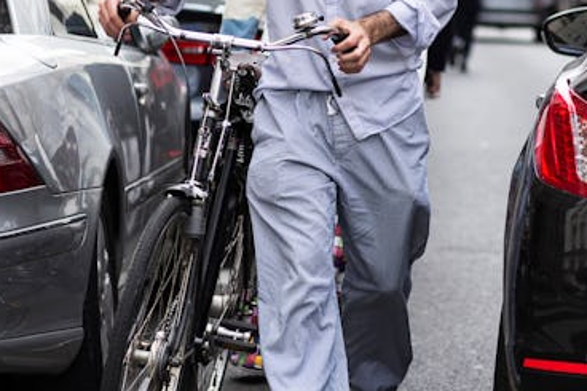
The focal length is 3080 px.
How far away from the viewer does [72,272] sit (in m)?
7.50

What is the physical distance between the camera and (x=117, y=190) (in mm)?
8394

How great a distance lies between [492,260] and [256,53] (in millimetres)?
5981

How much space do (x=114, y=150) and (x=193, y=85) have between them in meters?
5.26

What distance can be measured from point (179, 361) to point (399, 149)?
76 cm

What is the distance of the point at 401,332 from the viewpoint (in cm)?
772

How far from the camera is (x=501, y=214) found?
16.2 m

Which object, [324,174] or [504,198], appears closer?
[324,174]

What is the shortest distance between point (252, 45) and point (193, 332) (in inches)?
30.9

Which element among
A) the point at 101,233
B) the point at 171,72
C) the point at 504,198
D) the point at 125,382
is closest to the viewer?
the point at 125,382

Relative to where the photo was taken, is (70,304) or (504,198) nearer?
(70,304)

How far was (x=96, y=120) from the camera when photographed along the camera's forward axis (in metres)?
8.15

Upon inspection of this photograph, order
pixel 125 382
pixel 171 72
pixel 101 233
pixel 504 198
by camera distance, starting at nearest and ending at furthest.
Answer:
pixel 125 382, pixel 101 233, pixel 171 72, pixel 504 198

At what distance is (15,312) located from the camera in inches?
280

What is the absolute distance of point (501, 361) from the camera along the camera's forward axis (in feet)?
23.3

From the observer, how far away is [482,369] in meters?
9.79

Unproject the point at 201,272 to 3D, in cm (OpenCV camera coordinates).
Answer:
(-22, 18, 725)

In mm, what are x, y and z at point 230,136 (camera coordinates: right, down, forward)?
(-152, -142, 7396)

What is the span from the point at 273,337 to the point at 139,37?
2.18m

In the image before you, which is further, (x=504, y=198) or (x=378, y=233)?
(x=504, y=198)

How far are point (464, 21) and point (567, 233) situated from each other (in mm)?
28042

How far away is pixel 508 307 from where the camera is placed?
678 cm

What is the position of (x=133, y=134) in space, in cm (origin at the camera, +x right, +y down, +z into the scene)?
(-46, -17, 884)
